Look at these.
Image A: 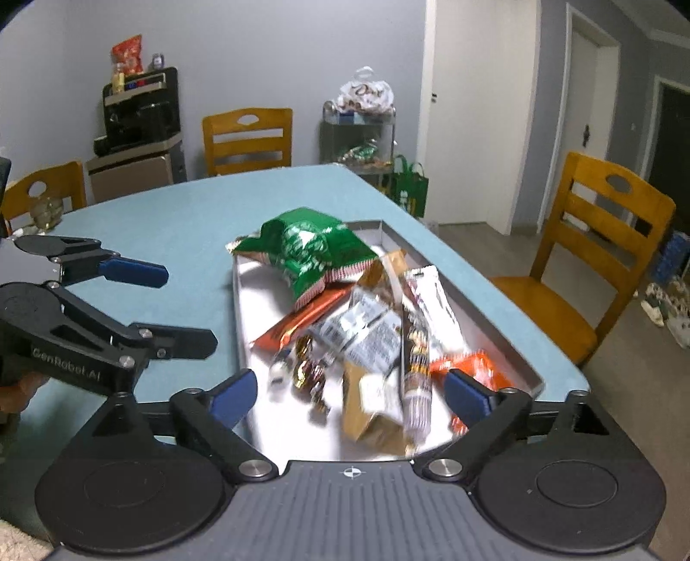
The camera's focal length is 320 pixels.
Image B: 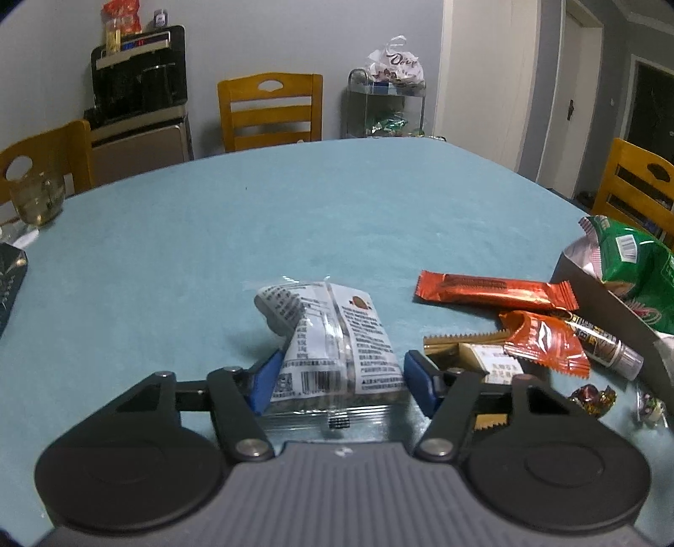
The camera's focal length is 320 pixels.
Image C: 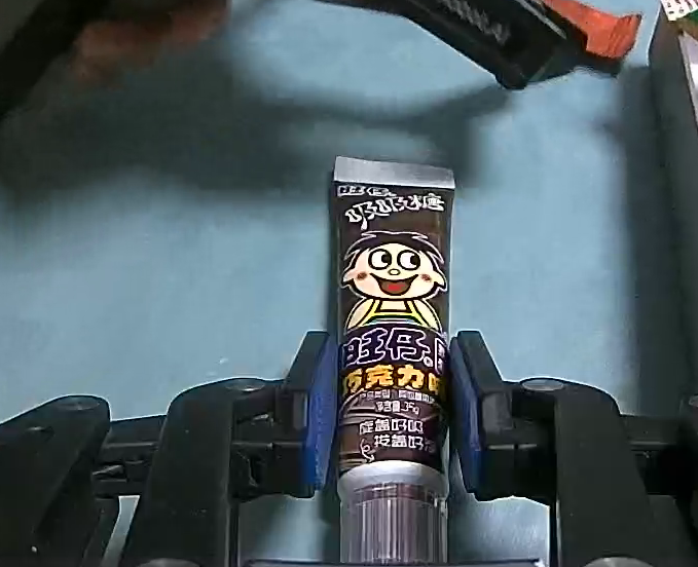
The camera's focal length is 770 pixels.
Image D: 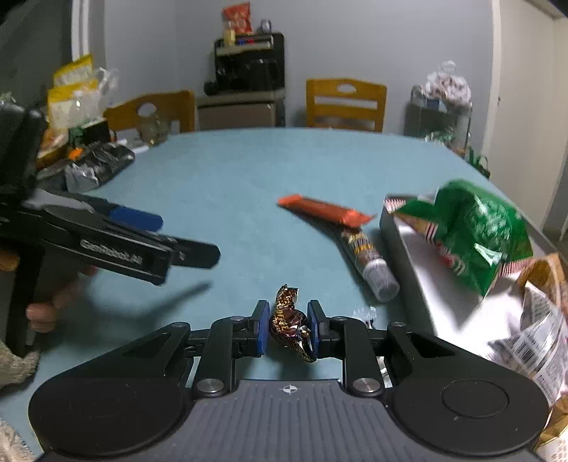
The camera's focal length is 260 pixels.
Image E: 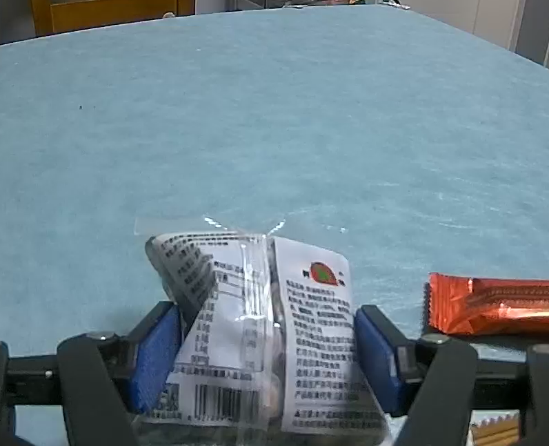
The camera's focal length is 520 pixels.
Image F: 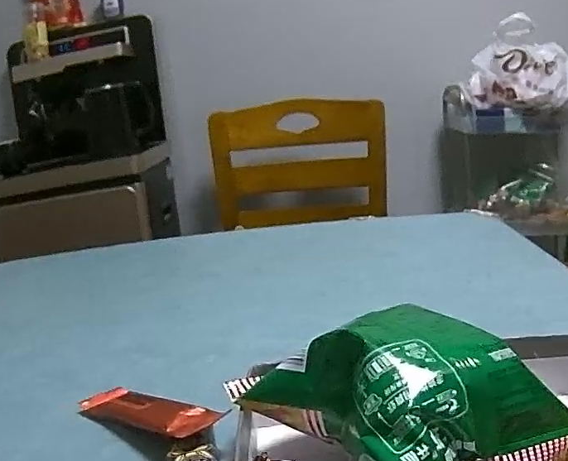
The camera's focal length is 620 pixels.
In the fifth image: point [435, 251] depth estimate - 0.7 ft
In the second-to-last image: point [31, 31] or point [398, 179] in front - Point [398, 179]
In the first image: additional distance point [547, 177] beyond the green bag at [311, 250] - 6.0 ft
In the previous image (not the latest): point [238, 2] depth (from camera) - 4.6 ft
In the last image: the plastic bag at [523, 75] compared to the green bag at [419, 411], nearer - The green bag
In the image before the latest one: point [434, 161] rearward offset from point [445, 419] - 0.7 ft
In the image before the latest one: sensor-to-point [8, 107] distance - 1.1 ft
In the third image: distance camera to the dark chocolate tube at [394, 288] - 0.5 ft
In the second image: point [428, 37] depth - 4.1 ft
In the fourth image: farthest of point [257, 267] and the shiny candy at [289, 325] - Point [257, 267]
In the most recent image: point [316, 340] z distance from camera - 0.8 ft
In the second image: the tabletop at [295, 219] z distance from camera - 1.0 ft
